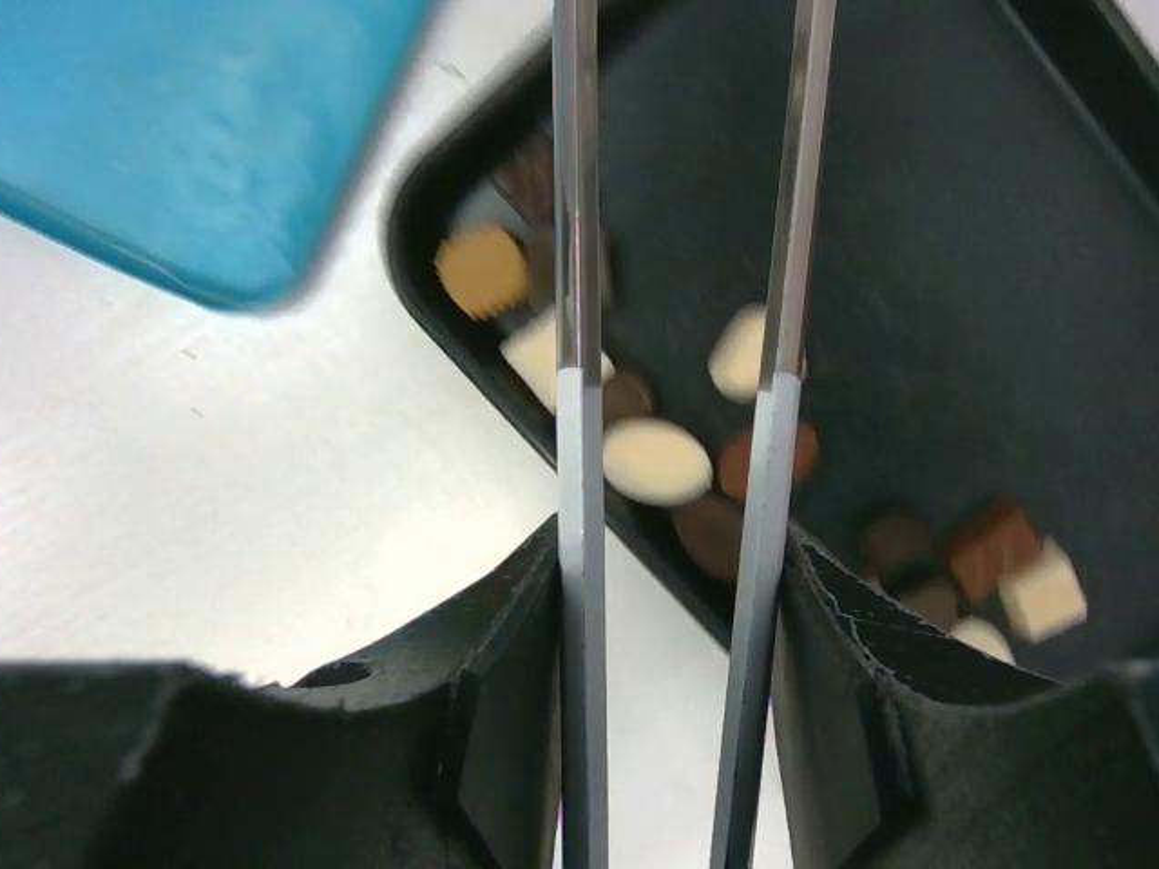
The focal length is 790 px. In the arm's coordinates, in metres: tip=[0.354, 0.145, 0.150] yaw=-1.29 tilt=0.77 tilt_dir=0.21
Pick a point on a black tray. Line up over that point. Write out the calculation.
Black tray: at (1085, 357)
Going straight down, the gripper lands at: (649, 443)
Error right in the picture ≈ 0.165 m
Error up in the picture ≈ 0.030 m
Picture right, in the arm's axes = (cos(yaw), sin(yaw)) = (cos(-1.29), sin(-1.29)) = (0.277, -0.961)
Picture up, in the arm's axes = (-sin(yaw), cos(yaw)) = (0.961, 0.277)
Move = error right × picture right + error up × picture up = 0.165 × (0.277, -0.961) + 0.030 × (0.961, 0.277) = (0.075, -0.150) m
New position = tip + move = (0.354, 0.145) + (0.075, -0.150) = (0.429, -0.005) m
Length of the move = √(0.075² + (-0.150)²) = 0.168 m
Lined up to begin with (within 0.02 m)? 0.168 ≥ 0.02, so no
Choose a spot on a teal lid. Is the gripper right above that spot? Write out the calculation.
Teal lid: at (153, 125)
Going straight down, the gripper lands at: (649, 443)
Error right in the picture ≈ -0.167 m
Error up in the picture ≈ 0.107 m
Picture right, in the arm's axes = (cos(yaw), sin(yaw)) = (cos(-1.29), sin(-1.29)) = (0.277, -0.961)
Picture up, in the arm's axes = (-sin(yaw), cos(yaw)) = (0.961, 0.277)
Move = error right × picture right + error up × picture up = -0.167 × (0.277, -0.961) + 0.107 × (0.961, 0.277) = (0.057, 0.190) m
New position = tip + move = (0.354, 0.145) + (0.057, 0.190) = (0.411, 0.335) m
Length of the move = √(0.057² + 0.190²) = 0.198 m
Lined up (within 0.02 m)? 0.198 ≥ 0.02, so no
